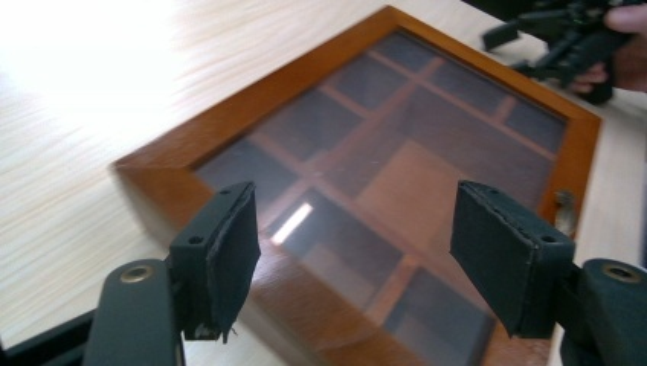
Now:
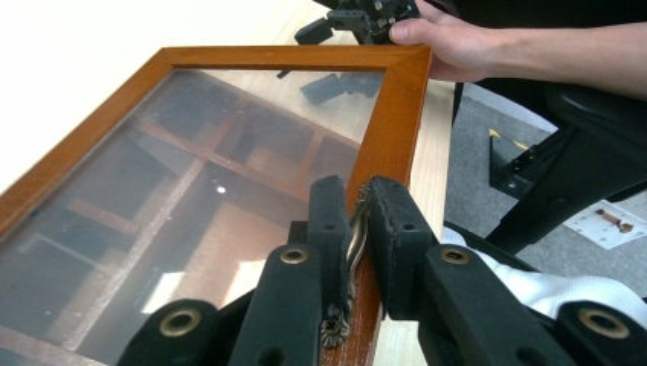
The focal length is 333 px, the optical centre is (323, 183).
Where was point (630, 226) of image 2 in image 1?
out of view
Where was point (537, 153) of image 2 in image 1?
out of view
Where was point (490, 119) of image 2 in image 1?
out of view
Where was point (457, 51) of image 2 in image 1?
out of view
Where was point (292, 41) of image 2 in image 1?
[473, 42]
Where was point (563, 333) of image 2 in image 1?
on the gripper
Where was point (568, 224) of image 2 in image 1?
out of view
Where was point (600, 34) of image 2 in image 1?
out of view
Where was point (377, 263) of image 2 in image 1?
on the gripper
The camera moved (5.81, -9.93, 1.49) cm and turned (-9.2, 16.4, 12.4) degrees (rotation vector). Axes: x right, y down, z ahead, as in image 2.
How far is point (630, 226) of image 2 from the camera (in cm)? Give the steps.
Same point in image 1: out of view, so can't triangulate
Depth by eye ≈ 131.1 cm
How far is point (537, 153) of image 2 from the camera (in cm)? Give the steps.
Same point in image 1: out of view, so can't triangulate
Depth by eye ≈ 141.3 cm
